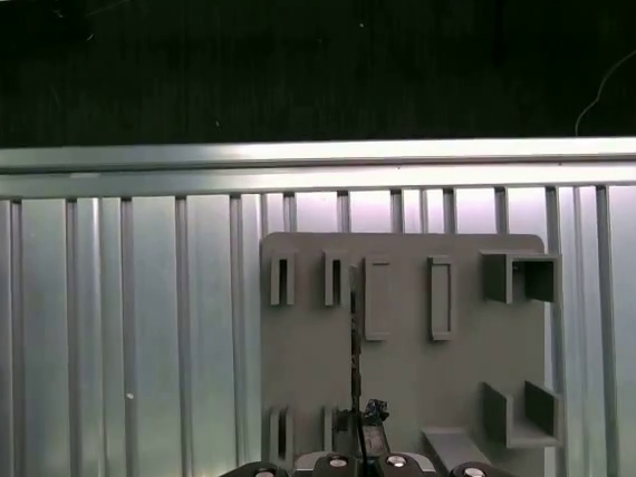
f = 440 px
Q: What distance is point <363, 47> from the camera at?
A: About 1162 mm from the camera.
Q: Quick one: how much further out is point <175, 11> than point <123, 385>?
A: I'd say 829 mm.
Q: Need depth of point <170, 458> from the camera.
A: Estimated at 319 mm.
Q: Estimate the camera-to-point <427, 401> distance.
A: The depth is 316 mm.
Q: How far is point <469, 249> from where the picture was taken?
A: I'd say 321 mm.
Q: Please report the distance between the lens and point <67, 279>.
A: It's 322 mm away.
